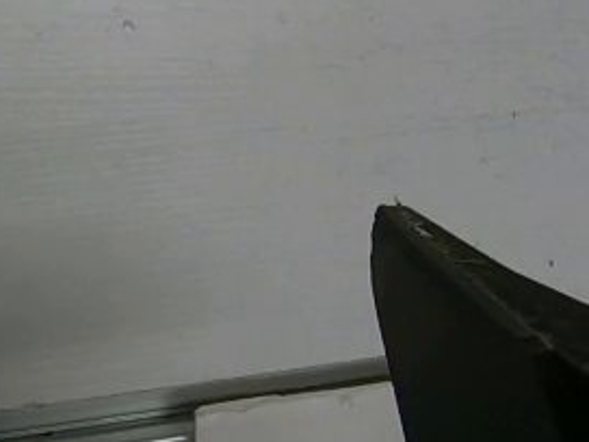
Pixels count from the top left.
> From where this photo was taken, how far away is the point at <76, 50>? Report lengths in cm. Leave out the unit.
26.7
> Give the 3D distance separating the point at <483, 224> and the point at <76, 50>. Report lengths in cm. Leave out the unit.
17.3
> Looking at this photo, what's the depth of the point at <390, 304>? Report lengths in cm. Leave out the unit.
14.5
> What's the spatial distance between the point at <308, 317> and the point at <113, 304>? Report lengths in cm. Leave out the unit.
7.5
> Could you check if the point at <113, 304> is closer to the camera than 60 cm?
Yep.
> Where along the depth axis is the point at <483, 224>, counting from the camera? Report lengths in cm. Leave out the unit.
34.8
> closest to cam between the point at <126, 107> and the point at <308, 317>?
point at <126, 107>
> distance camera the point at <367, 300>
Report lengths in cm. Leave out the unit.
33.7
